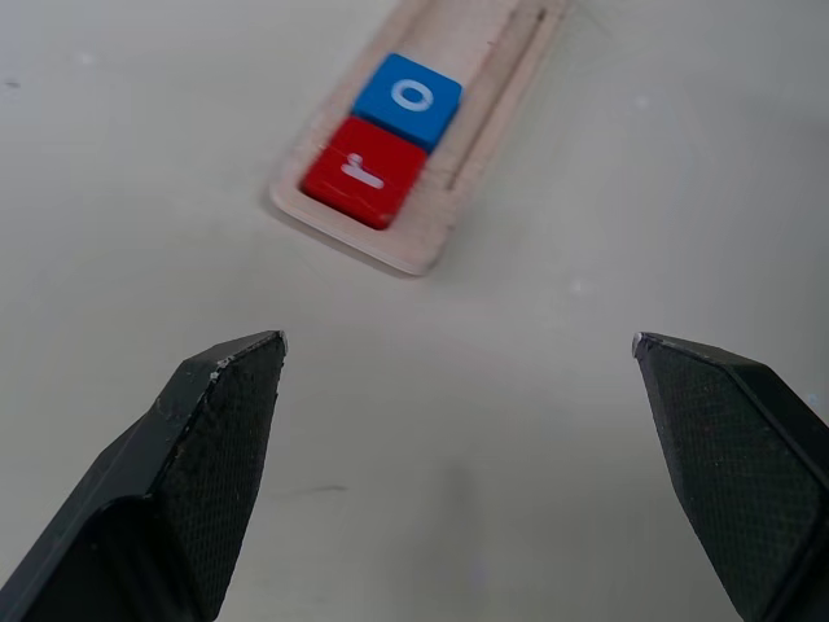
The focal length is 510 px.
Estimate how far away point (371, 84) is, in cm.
17.8
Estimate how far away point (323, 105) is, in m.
0.182
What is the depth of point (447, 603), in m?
0.128
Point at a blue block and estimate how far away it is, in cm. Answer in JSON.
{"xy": [409, 100], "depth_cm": 17.8}
